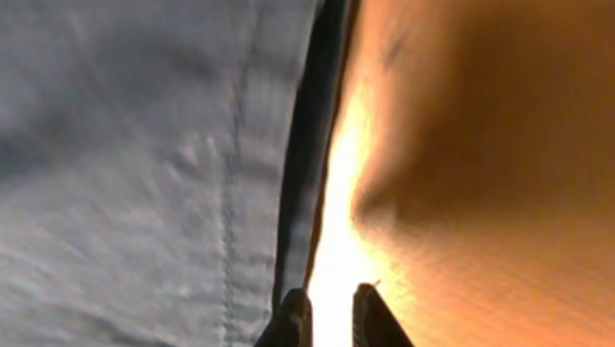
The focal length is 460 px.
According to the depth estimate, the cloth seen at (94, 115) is 4.6 inches from the camera.
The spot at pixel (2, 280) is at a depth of 5.9 inches.
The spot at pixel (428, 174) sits 4.0 inches from the camera.
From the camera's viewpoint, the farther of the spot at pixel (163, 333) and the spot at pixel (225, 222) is the spot at pixel (163, 333).
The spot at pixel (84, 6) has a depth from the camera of 4.2 inches.
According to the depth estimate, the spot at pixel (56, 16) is 4.3 inches from the camera.
